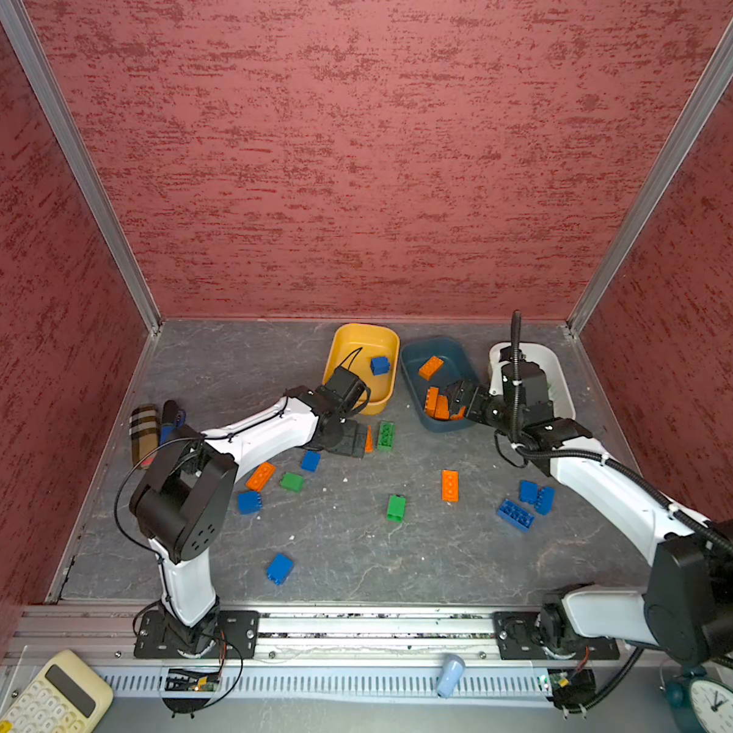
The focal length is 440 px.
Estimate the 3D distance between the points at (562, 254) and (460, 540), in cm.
73.8
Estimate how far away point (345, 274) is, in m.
1.143
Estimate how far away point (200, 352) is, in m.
1.169
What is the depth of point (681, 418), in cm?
89.7
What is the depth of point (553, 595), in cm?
67.2
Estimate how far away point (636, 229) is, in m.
1.024
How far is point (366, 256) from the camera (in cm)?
109.9
